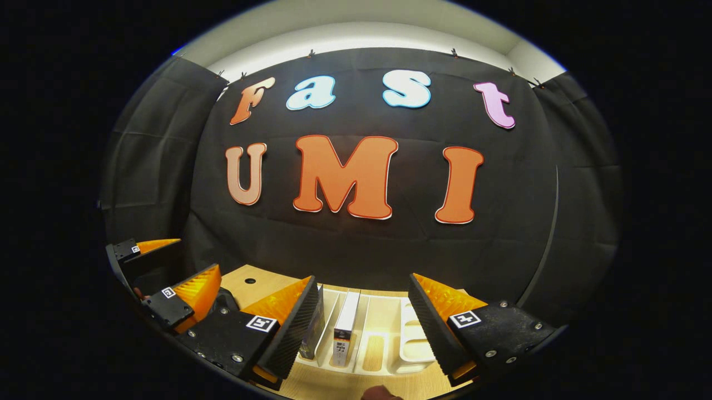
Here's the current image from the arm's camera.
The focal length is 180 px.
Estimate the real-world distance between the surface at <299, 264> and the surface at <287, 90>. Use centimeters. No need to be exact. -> 87 centimeters.
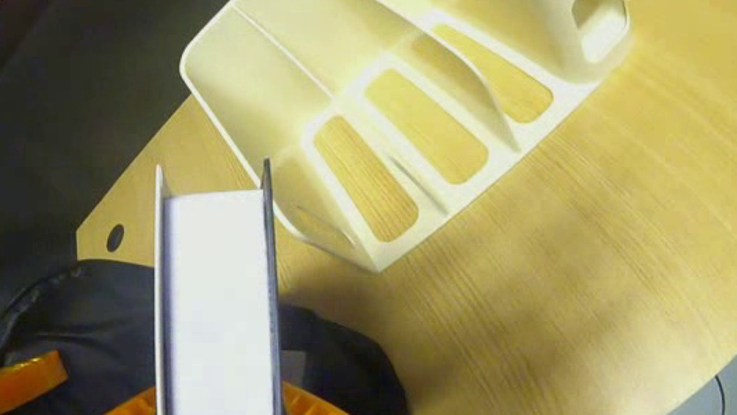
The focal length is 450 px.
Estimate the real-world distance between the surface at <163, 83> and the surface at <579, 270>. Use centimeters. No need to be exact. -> 65 centimeters.
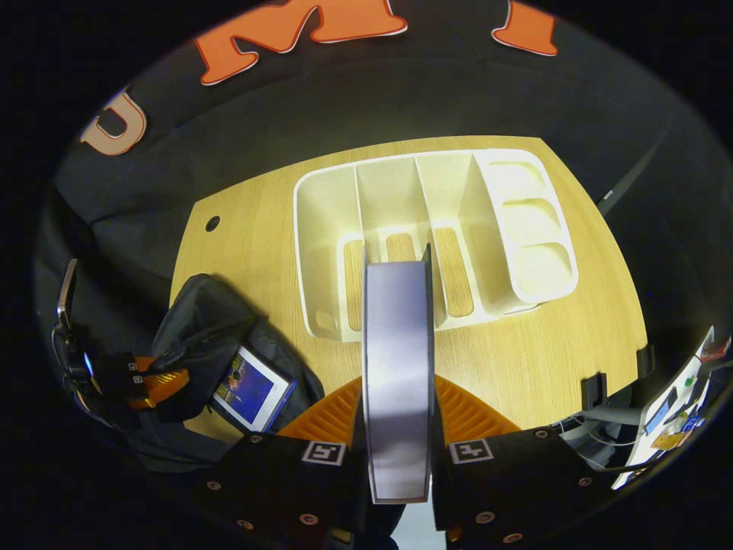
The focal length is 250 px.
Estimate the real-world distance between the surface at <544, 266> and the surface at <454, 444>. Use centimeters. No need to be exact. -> 26 centimeters.
